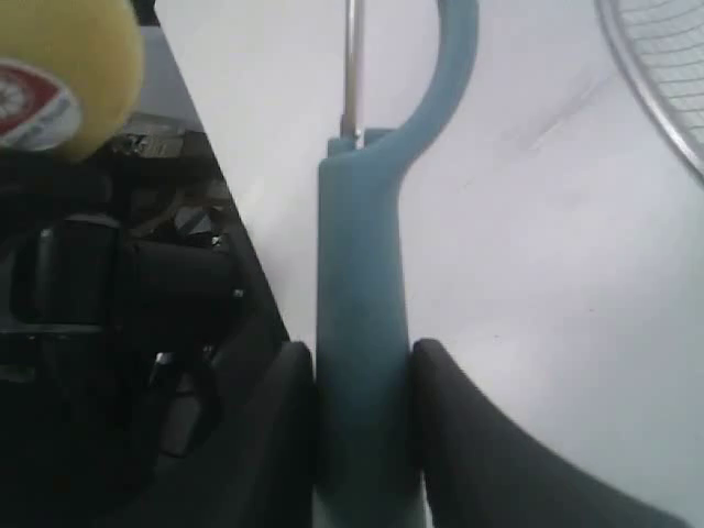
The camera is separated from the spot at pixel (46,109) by 4 inches.
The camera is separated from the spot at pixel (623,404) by 8 inches.
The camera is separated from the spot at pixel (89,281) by 16 inches.
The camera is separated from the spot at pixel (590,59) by 10 inches.
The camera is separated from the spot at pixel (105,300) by 16 inches.
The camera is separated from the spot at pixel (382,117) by 15 inches.
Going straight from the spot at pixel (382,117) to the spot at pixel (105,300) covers 10 inches.
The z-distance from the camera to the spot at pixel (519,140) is 11 inches.
